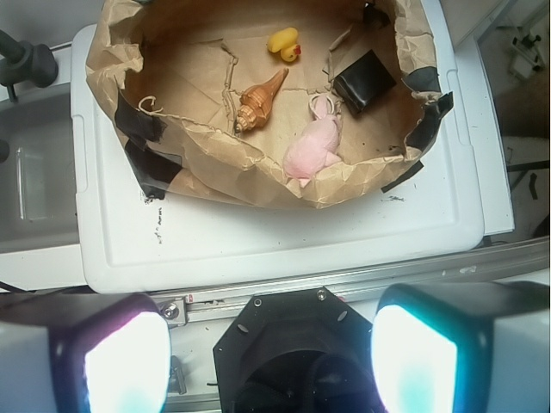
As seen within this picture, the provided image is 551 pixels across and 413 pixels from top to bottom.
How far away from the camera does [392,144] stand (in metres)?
0.280

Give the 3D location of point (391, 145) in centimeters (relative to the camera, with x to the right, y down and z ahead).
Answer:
(13.0, -6.5, 28.0)

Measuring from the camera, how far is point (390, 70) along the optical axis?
27.0 centimetres

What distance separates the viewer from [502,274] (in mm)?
283

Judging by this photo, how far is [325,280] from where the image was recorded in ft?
0.926

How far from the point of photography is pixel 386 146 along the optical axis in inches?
11.10

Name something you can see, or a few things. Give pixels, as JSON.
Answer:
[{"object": "white tray", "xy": [259, 233]}, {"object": "black box", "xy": [362, 82]}, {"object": "yellow duck", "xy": [283, 44]}, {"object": "pink plush", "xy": [311, 149]}, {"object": "orange-brown seashell", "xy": [261, 98]}, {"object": "crumpled brown paper bowl", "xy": [207, 164]}]

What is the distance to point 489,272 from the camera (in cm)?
28.3

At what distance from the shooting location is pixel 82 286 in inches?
11.85

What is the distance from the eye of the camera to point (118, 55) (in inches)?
7.67
